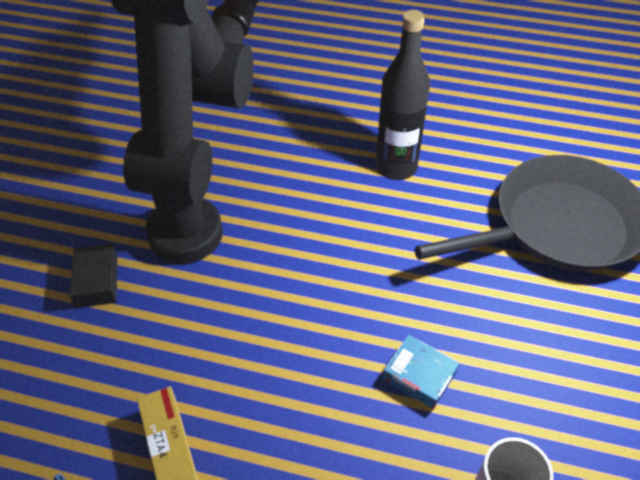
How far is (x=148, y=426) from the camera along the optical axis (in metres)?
0.872

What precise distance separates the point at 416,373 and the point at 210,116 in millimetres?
658

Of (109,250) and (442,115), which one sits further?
(442,115)

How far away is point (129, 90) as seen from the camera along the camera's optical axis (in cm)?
135.8

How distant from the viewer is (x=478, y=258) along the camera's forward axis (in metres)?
1.088

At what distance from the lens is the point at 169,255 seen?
1.065 metres

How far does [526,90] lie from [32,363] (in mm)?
1016

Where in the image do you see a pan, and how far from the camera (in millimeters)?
[561,215], 1139 millimeters

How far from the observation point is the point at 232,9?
1.067m

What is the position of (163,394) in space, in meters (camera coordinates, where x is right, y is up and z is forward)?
(-0.206, -0.203, 0.900)

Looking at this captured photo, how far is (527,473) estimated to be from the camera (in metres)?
0.833

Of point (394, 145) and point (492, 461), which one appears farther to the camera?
point (394, 145)

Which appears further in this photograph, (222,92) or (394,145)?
(394,145)

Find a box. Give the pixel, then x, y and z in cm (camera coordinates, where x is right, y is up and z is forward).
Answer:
(94, 276), at (-33.9, -5.5, 102.8)

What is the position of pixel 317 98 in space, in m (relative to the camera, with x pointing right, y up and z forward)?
(-0.005, 0.277, 1.340)

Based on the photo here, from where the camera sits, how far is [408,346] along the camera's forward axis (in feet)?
3.136

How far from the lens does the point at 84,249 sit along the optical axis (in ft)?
3.479

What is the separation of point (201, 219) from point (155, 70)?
0.874 ft

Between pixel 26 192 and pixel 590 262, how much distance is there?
0.947 m
